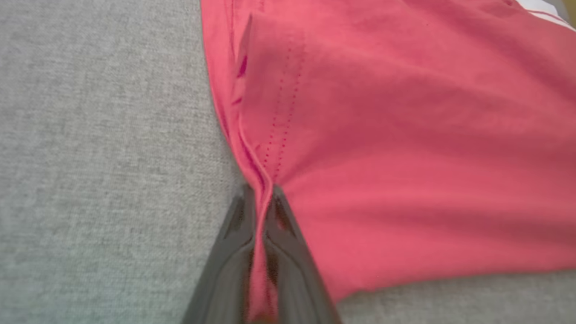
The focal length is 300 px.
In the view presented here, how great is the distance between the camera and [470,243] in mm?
115

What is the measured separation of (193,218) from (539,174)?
154 mm

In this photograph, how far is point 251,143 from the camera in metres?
0.107

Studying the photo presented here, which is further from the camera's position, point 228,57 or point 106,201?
point 228,57

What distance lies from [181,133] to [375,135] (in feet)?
0.250

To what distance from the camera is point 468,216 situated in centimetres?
11.8

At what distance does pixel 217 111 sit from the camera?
10.9 cm

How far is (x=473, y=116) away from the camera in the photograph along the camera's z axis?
0.454ft

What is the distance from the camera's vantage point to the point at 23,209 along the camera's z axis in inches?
2.95

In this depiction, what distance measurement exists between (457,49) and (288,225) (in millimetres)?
170

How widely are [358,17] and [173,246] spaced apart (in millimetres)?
161

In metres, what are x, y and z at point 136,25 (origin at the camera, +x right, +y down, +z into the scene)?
(-0.066, -0.060, 0.123)

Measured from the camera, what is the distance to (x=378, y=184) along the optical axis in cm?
11.5

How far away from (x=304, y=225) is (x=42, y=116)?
94 millimetres

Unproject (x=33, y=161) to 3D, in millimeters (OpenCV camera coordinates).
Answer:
(-78, 0, 82)

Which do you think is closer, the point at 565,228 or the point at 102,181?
the point at 102,181

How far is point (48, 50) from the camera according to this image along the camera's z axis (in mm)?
103

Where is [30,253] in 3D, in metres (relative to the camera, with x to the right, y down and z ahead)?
(-0.069, 0.025, 0.071)

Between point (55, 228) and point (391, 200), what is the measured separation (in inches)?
4.27

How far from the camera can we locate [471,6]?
21.0 centimetres

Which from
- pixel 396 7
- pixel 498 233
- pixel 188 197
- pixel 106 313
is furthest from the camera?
pixel 396 7

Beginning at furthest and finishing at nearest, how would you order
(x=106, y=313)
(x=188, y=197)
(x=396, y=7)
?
1. (x=396, y=7)
2. (x=188, y=197)
3. (x=106, y=313)

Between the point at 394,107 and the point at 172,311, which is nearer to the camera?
the point at 172,311
